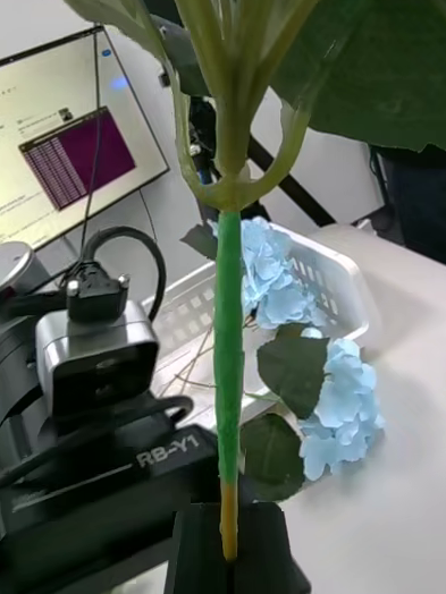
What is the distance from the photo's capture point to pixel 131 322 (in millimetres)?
167

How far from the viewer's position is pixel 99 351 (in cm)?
15.5

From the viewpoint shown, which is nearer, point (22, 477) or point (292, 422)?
point (22, 477)

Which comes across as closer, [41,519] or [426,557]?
[41,519]

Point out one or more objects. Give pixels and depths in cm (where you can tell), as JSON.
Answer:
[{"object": "stem", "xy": [228, 362]}, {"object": "monitor", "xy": [50, 129], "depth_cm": 166.2}]

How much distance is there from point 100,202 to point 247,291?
1.43m

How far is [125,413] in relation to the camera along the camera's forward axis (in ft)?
0.63

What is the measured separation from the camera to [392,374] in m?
0.54

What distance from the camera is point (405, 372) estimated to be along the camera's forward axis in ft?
1.75

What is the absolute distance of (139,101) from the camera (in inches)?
75.81

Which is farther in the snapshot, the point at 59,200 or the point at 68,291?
the point at 59,200

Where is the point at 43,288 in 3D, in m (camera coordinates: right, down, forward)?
(-0.121, -0.006, 0.299)

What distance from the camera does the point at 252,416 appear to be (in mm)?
549

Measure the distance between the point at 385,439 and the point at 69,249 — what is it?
1.87 m

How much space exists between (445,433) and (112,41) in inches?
76.21

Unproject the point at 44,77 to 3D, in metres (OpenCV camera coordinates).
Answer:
(-0.655, -0.808, 1.619)

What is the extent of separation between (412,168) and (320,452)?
63.2 cm

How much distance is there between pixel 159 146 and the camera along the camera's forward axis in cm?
200.8
